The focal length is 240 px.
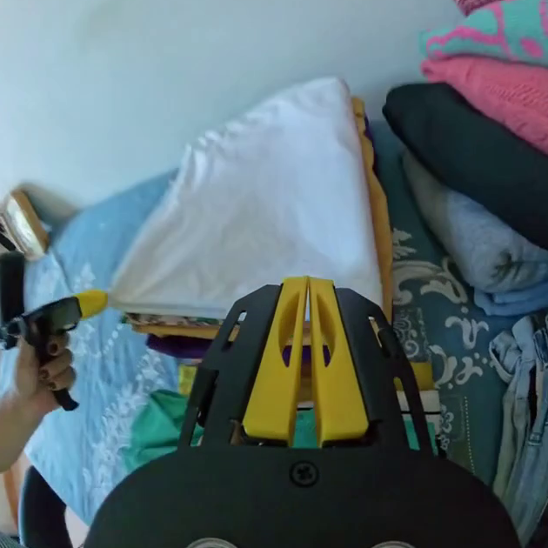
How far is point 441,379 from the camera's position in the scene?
0.825ft

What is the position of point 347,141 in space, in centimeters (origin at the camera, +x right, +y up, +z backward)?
(9.5, 18.1, -29.4)

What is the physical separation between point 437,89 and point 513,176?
0.699 ft

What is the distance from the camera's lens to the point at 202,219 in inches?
12.80

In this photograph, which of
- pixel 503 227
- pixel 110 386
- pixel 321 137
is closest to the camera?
pixel 503 227

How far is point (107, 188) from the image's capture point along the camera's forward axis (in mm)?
728

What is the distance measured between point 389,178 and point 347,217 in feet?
0.834

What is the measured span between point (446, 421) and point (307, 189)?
34.9cm

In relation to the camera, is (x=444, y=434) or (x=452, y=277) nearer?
(x=444, y=434)

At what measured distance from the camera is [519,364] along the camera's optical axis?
189mm

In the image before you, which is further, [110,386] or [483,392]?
[110,386]

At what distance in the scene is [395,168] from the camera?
16.69 inches

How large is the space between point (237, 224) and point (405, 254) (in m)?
0.258

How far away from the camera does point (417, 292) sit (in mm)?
316

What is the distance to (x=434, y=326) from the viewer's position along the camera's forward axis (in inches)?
11.24

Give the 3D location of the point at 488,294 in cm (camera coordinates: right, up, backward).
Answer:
(28.4, -2.4, -24.3)

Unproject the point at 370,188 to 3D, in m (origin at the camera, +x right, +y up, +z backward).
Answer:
(0.121, 0.112, -0.288)

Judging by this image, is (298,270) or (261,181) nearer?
(298,270)

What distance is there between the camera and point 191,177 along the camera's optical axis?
0.398 m

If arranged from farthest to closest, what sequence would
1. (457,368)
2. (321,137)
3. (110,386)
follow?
1. (110,386)
2. (321,137)
3. (457,368)

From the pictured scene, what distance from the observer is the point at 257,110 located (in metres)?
0.418

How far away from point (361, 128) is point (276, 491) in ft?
1.428

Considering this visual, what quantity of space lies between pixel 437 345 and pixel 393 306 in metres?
0.085
